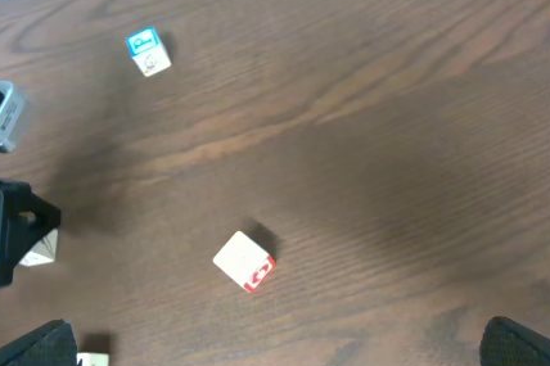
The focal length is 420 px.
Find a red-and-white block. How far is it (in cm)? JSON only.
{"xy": [243, 260], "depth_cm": 30.0}
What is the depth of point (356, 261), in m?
0.314
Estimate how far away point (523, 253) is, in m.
0.294
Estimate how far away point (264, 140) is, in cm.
37.0
